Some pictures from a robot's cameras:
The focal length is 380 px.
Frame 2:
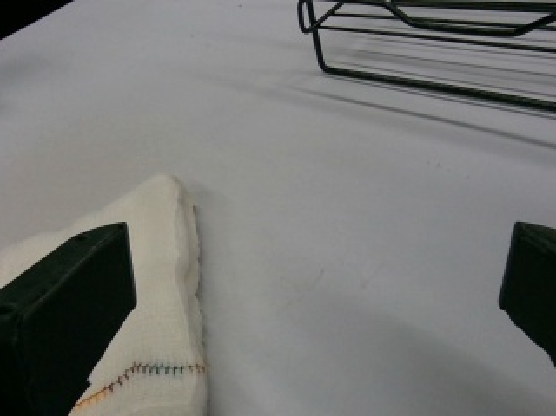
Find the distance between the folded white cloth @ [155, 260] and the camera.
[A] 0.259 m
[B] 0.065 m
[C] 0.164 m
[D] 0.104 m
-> C
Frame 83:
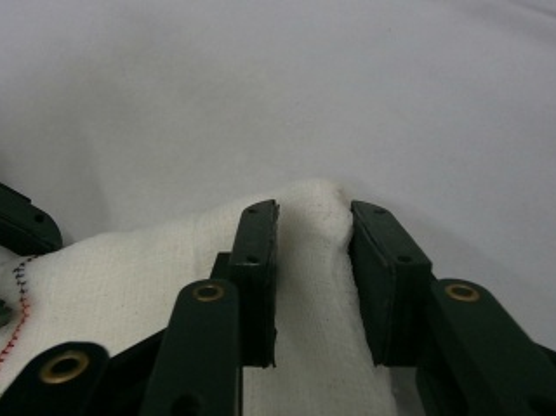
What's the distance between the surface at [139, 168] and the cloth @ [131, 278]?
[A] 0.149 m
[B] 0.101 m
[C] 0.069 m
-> C
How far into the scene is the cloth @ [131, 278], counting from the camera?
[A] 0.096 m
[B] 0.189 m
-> A
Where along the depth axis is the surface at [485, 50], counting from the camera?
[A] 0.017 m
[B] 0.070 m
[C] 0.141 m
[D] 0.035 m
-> C
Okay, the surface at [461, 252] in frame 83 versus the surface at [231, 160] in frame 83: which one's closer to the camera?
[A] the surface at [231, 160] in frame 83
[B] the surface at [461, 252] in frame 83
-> B
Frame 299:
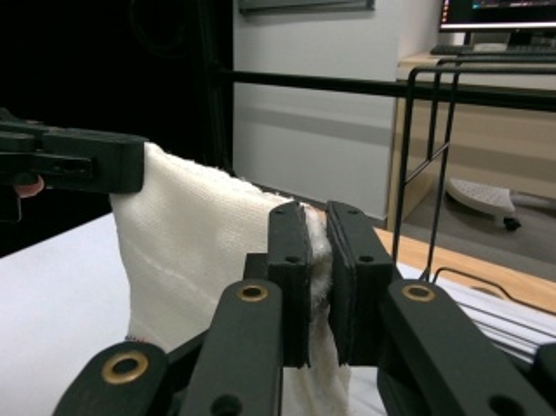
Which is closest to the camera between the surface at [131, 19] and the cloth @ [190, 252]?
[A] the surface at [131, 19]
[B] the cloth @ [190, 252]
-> B
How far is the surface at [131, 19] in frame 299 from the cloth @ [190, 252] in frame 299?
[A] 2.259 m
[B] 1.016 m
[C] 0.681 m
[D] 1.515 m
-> D
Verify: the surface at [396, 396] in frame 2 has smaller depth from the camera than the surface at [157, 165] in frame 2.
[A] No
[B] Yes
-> B
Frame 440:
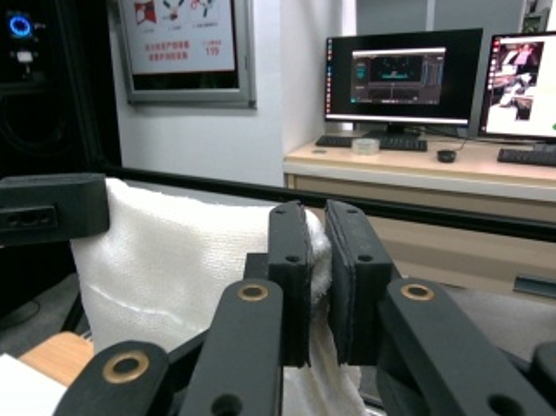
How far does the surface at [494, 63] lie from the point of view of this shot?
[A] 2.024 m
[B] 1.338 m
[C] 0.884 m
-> B
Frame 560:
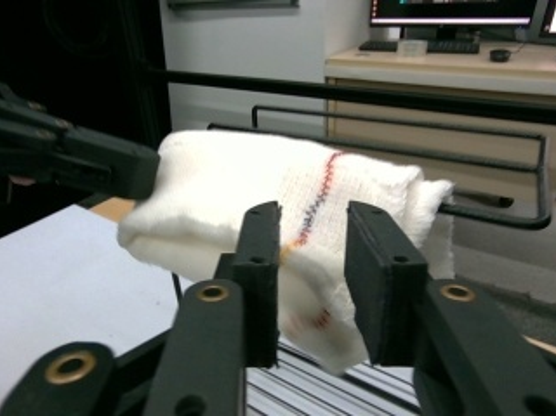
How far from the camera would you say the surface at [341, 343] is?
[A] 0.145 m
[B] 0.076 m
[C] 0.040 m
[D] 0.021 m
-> A
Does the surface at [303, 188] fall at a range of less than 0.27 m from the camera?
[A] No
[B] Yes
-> B
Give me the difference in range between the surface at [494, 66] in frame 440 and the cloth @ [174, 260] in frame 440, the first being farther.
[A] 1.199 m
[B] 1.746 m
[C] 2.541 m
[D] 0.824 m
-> A
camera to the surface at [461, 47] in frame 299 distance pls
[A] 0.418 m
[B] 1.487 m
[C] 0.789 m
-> B
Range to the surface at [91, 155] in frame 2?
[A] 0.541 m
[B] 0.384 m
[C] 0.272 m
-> C
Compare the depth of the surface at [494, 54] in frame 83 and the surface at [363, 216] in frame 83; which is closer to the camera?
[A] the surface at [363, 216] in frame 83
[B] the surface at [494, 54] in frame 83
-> A
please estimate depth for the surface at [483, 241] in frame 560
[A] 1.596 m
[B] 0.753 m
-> A
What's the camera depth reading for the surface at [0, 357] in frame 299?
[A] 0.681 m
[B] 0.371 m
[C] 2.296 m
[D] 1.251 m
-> B
